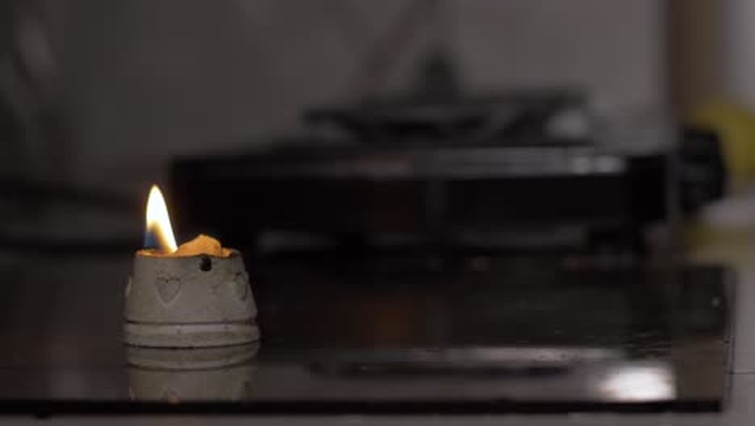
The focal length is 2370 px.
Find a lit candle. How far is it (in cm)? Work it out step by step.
Location: (186, 289)
Opposite edges: (147, 202), (233, 344)
Size in pixels = √((233 − 147)² + (344 − 202)²) = 166 px
Physical size ≈ 7.4 cm
Depth = focal length × physical size ÷ size in pixels = 2370 × 7.4 ÷ 166 = 105.7 cm
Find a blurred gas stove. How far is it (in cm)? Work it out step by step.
Location: (454, 183)
Opposite edges: (173, 192), (720, 168)
Size in pixels = √((720 − 173)² + (192 − 168)²) = 548 px
Physical size ≈ 37.7 cm
Depth = focal length × physical size ÷ size in pixels = 2370 × 37.7 ÷ 548 = 163.0 cm
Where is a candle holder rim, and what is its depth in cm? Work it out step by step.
Location: (171, 257)
Opposite edges: (136, 254), (239, 254)
Size in pixels = 239 − 136 = 103 px
Physical size ≈ 4.6 cm
Depth = focal length × physical size ÷ size in pixels = 2370 × 4.6 ÷ 103 = 105.8 cm
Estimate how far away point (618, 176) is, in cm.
158.9
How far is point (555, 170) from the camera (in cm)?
159.4
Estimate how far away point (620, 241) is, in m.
1.656
